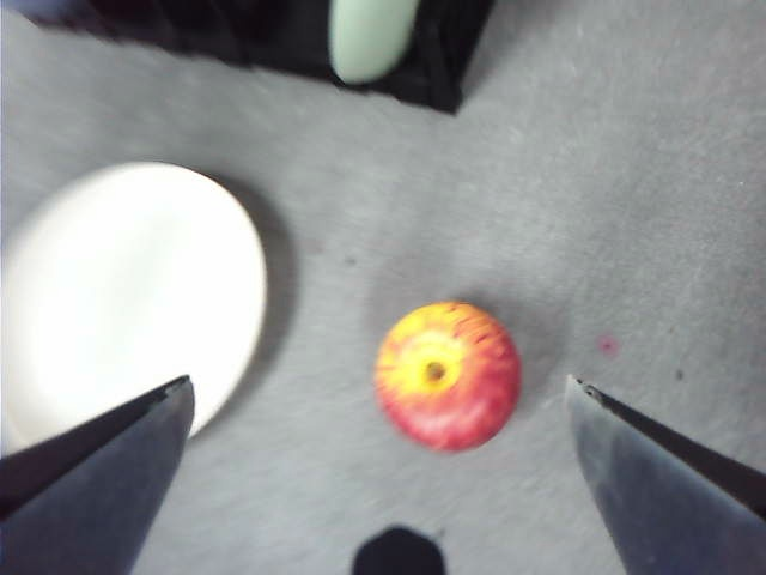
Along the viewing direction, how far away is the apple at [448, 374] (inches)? 10.0 in.
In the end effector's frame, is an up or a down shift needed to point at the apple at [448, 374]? Down.
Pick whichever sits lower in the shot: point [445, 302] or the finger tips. The finger tips.
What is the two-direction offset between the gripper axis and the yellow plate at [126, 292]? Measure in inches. Left: 7.2 in, then down: 2.7 in.
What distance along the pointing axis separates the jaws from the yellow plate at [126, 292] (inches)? 9.2 in.
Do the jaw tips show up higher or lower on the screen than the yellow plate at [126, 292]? Lower.
